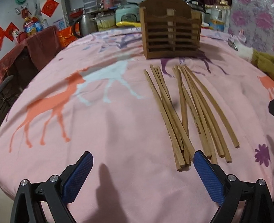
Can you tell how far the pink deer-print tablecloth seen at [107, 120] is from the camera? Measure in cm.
17.2
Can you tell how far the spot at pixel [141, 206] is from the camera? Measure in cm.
9.3
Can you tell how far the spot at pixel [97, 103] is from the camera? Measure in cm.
19.8
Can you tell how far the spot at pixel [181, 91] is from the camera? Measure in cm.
20.0
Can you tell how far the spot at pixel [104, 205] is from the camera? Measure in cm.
9.5
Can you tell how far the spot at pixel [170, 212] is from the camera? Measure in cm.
8.5
